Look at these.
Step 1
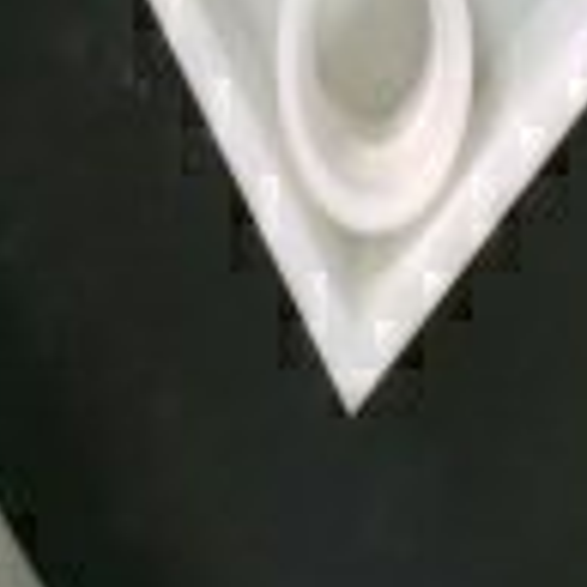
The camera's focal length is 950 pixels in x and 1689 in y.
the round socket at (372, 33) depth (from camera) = 180mm.
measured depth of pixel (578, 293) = 190mm.
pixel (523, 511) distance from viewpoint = 199mm.
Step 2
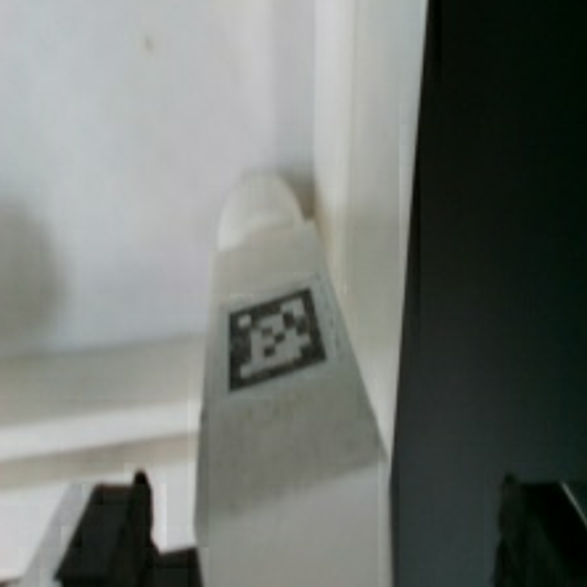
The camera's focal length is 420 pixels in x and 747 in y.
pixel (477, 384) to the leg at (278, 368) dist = 138mm.
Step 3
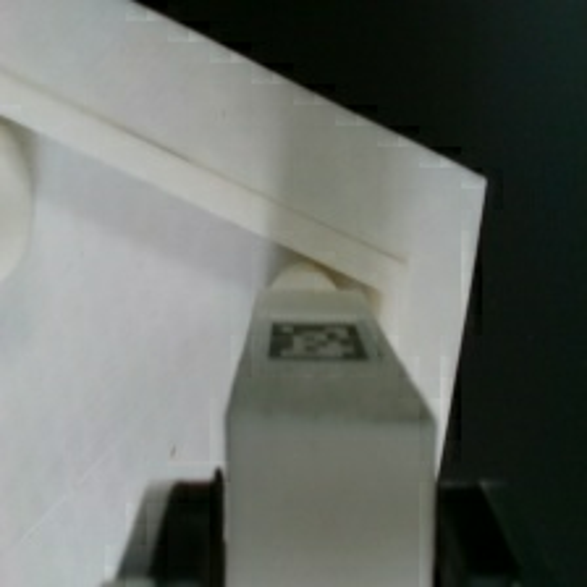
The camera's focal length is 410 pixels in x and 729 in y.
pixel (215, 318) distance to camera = 152mm.
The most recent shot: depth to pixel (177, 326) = 151mm.
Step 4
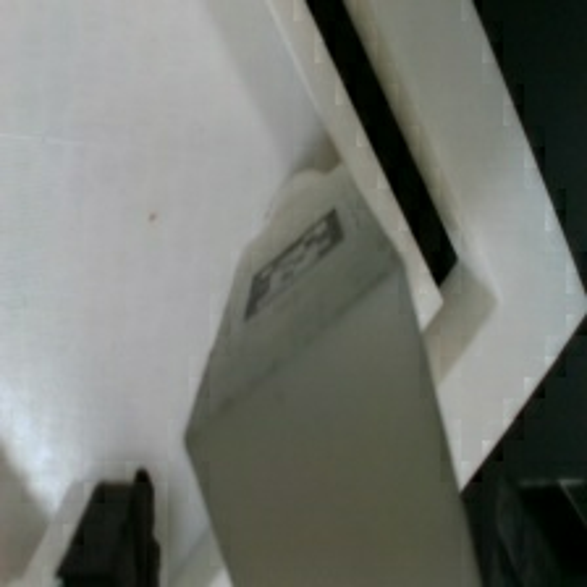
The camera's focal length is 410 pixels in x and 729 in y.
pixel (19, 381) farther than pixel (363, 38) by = 27mm.
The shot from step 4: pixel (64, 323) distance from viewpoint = 142mm.
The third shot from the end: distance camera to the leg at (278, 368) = 88mm.
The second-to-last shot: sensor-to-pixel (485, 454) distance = 163mm.
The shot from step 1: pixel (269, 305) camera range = 194mm.
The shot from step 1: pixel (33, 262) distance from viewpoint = 195mm.
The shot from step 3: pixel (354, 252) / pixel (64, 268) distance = 102mm.
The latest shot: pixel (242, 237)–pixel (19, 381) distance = 83mm.
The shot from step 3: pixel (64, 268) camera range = 147mm.
